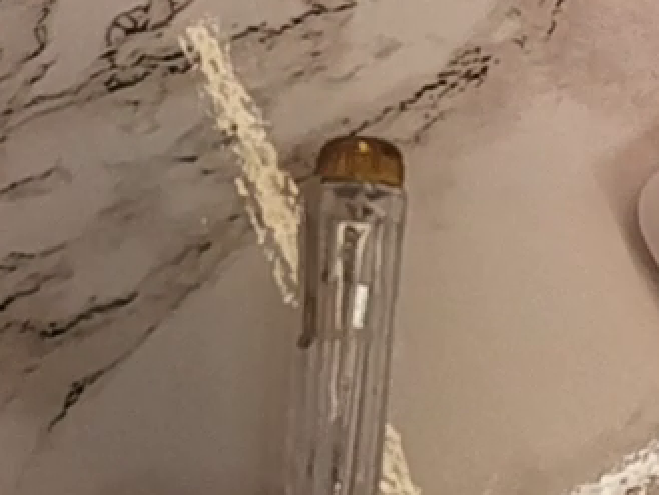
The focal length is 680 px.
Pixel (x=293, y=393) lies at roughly 4 inches from the camera.
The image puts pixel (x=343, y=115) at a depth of 5 inches.
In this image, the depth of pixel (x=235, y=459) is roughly 4 inches.
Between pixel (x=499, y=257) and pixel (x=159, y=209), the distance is 2 inches.
